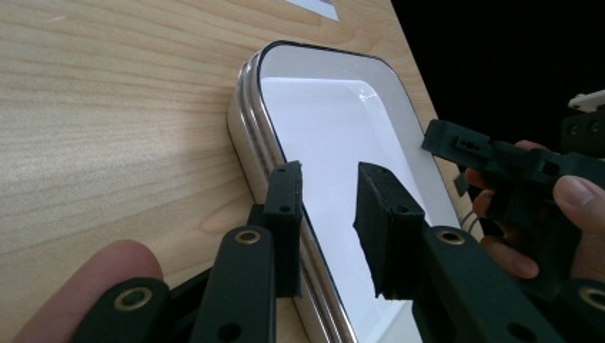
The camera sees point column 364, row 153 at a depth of 20.5 centimetres.
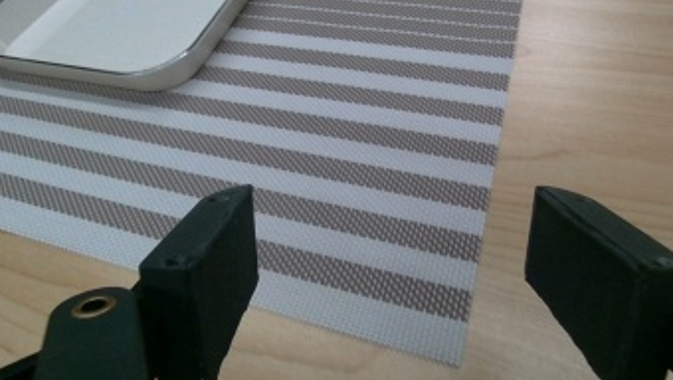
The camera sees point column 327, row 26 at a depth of 24.5 centimetres.
